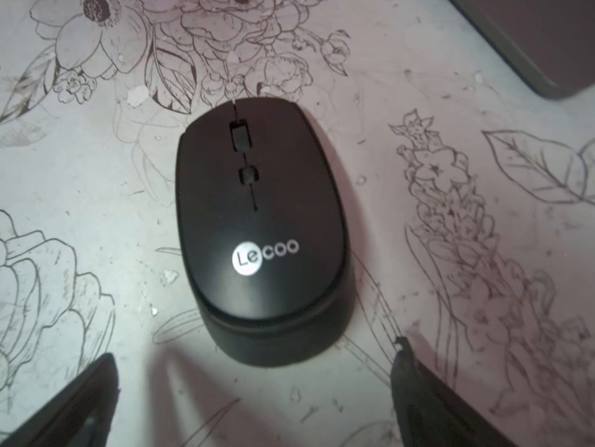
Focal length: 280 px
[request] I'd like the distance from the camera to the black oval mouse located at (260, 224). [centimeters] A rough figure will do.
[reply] ~9 centimeters
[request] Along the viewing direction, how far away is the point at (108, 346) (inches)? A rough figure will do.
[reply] ~4 inches
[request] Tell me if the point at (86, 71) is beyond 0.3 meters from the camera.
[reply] No
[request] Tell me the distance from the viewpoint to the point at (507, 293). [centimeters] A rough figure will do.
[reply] ~12 centimeters
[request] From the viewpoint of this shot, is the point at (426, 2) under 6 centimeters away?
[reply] No
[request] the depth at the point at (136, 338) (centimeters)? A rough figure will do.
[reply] ~11 centimeters
